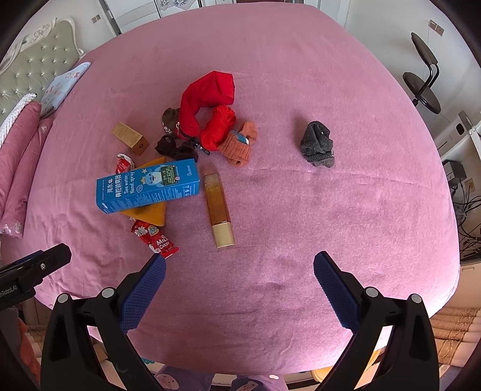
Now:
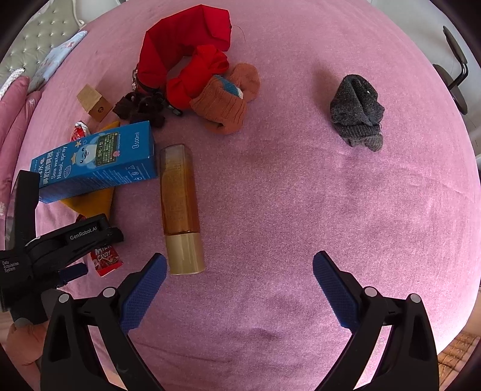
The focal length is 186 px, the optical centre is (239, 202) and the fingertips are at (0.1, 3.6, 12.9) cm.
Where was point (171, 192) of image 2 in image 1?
[214, 201]
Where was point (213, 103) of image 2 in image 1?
[234, 149]
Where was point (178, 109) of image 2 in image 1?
[208, 151]
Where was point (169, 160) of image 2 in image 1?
[209, 183]
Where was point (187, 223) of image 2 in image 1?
[225, 217]
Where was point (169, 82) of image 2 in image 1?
[201, 133]
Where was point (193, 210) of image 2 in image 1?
[227, 211]
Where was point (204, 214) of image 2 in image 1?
[232, 213]
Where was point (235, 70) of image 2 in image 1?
[244, 127]
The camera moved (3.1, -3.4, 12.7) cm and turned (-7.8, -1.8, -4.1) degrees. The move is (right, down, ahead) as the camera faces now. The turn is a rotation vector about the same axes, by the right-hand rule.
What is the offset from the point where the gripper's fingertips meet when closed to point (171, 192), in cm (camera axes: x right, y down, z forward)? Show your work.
Same point in image 1: (214, 201)
Lens distortion: small
With the camera's turn undone = (214, 201) rotated by (7.8, 1.8, 4.1) degrees = (221, 174)
Parallax in x = 221 − 171 = 50 px
Pixels from centre = 221 − 239 = -18 px
Depth = (focal length × move right − pixels from centre × move ahead) / parallax = (186 × 3.1 − (-18) × 12.7) / 50 = (576.6 − (-228.6)) / 50 = 805.2 / 50 = 16.1 cm
Right of the camera ≈ -6.2 cm
Down from the camera ≈ -0.8 cm
From the fingertips = (right, down, depth) − fingertips = (-6.2, -0.8, 16.1) − (0.1, 3.6, 12.9) = (-6.3, -4.4, 3.2) cm
Would closing now pinch that exact spot? no
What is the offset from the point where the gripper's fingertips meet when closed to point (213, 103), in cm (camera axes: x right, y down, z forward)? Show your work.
Same point in image 1: (234, 149)
Lens distortion: large, but it mostly cancels out here
With the camera's turn undone = (234, 149) rotated by (7.8, 1.8, 4.1) degrees = (245, 120)
Parallax in x = 245 − 213 = 32 px
Pixels from centre = 245 − 239 = 6 px
Depth = (focal length × move right − pixels from centre × move ahead) / parallax = (186 × 3.1 − 6 × 12.7) / 32 = (576.6 − 76.2) / 32 = 500.4 / 32 = 15.6 cm
Right of the camera ≈ -2.4 cm
Down from the camera ≈ -9.2 cm
From the fingertips = (right, down, depth) − fingertips = (-2.4, -9.2, 15.6) − (0.1, 3.6, 12.9) = (-2.5, -12.8, 2.7) cm
Would closing now pinch that exact spot? no
